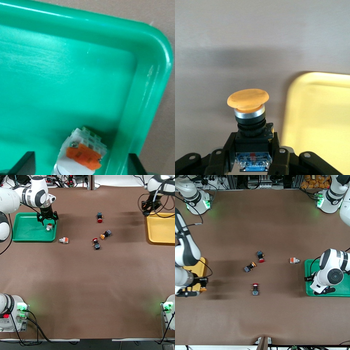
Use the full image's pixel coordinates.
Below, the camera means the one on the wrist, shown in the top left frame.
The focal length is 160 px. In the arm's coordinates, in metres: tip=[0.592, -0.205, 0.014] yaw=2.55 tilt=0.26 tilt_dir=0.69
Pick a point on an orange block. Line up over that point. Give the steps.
Orange block: pixel (80, 156)
Going straight down, the gripper lands at: (81, 162)
Offset right in the image ≈ 0.001 m
Offset up in the image ≈ 0.016 m
Image right, in the arm's axes = (cos(yaw), sin(yaw)) = (cos(2.55), sin(2.55)) = (-0.830, 0.558)
Image up, in the arm's axes = (-sin(yaw), cos(yaw)) = (-0.558, -0.830)
Move = offset right * image right + offset up * image up = 0.001 * (-0.830, 0.558) + 0.016 * (-0.558, -0.830) = (-0.010, -0.013) m
Target = tip + move = (0.592, -0.205) + (-0.010, -0.013) = (0.582, -0.218) m
Length of the move = sqrt((-0.010)^2 + (-0.013)^2) = 0.016 m
Already lined up (within 0.02 m)? 0.016 < 0.02, so yes
